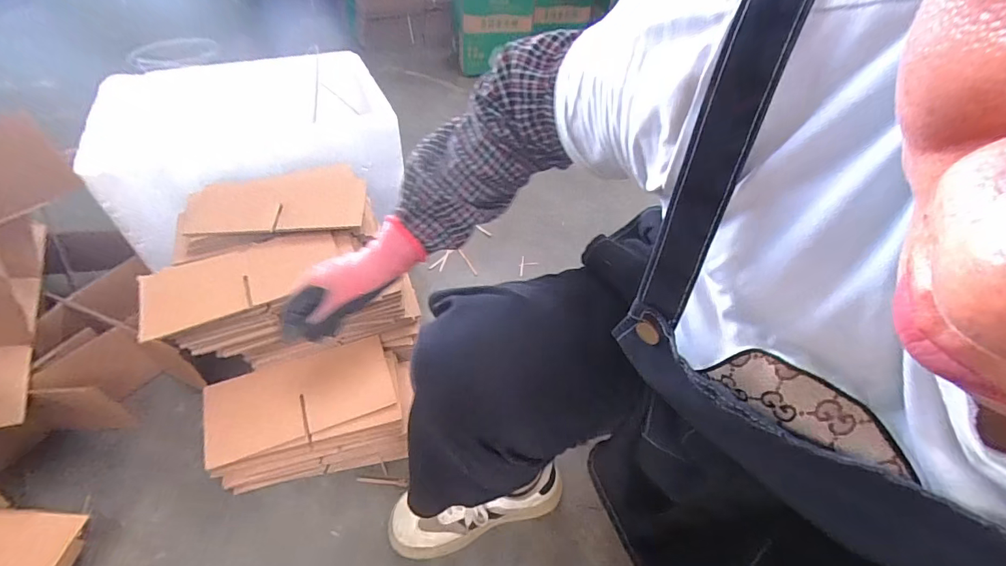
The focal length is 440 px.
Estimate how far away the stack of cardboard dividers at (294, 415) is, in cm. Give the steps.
Endpoints: (203, 437), (409, 392)
Actual size ≈ 32.3 cm
Apparent size = √((409 − 203)² + (437 − 392)²) = 211 px
Depth = focal length × actual size ÷ apparent size = 440 × 32.3 ÷ 211 = 67.4 cm
